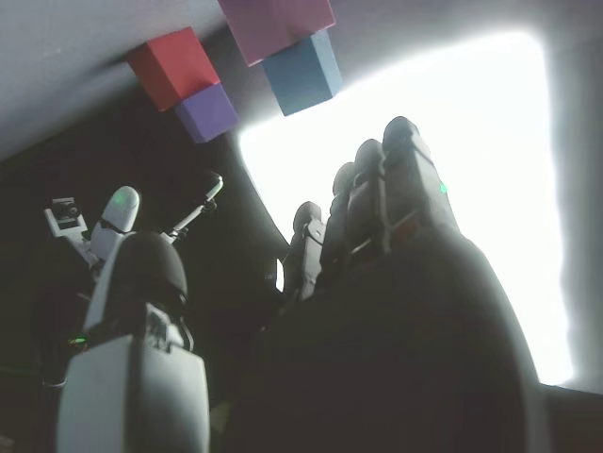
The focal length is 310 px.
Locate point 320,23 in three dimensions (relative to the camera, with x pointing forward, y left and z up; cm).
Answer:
(25.0, 0.1, 17.6)

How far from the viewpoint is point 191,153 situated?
733 mm

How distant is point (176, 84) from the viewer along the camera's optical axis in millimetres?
339

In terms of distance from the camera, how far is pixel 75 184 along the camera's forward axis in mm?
708

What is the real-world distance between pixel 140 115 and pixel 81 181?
0.205 metres

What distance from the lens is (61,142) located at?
692 mm

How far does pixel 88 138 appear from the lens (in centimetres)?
70.1

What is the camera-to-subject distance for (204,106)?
35.9 cm

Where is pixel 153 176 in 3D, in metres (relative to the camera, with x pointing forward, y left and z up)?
(0.730, 0.399, 0.151)

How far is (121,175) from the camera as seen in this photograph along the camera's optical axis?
721 mm

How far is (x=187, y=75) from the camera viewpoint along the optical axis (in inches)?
13.61

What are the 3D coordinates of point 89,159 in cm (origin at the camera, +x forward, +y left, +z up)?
(70.7, 53.4, 18.9)

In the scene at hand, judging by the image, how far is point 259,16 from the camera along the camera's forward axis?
9.41 inches

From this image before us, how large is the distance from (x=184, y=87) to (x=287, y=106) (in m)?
0.147
